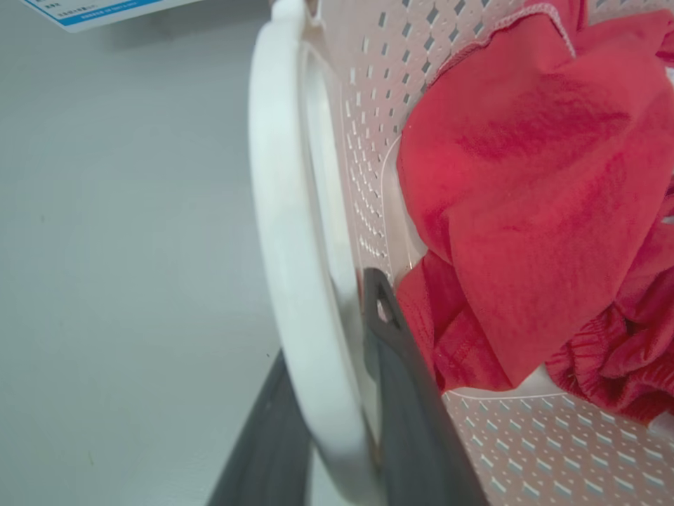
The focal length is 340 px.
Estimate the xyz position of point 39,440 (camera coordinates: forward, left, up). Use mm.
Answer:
(250, 229, -144)

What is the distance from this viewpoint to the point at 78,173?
26.5 centimetres

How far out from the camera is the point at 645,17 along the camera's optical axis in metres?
0.150

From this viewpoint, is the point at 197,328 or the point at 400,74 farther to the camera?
the point at 197,328

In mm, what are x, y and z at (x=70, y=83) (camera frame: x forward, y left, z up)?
(271, 210, 134)

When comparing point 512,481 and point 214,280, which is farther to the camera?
point 214,280

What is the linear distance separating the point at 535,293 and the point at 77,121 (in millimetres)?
336

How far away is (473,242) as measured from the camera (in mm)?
144

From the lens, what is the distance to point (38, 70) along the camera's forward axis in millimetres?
274

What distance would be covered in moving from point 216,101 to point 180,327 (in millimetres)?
168

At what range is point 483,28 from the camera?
0.522 feet

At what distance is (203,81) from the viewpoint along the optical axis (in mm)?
259

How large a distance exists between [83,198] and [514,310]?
304mm

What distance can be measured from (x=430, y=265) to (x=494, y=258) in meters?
0.040

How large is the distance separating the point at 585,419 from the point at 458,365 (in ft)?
0.235

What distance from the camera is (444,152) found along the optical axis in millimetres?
162

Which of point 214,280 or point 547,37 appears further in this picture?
point 214,280

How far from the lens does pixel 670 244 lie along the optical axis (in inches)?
5.39

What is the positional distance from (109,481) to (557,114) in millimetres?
358

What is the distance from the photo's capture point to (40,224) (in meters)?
0.266

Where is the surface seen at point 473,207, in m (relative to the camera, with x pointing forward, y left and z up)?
(0.153, -0.061, 0.020)
